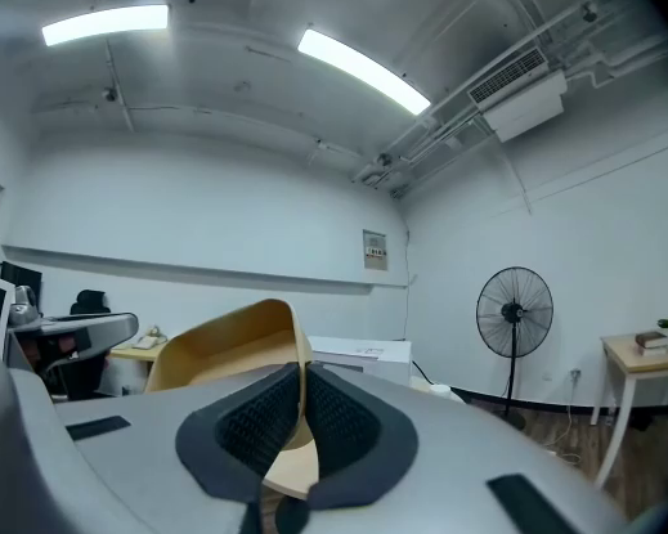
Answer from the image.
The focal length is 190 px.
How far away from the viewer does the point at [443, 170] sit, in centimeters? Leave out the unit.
271.5
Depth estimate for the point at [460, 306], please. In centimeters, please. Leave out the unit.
243.3
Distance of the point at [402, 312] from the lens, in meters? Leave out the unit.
3.084
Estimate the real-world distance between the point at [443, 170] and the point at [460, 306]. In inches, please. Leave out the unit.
80.3
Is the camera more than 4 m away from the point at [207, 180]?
No
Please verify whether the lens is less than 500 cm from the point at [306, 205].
Yes
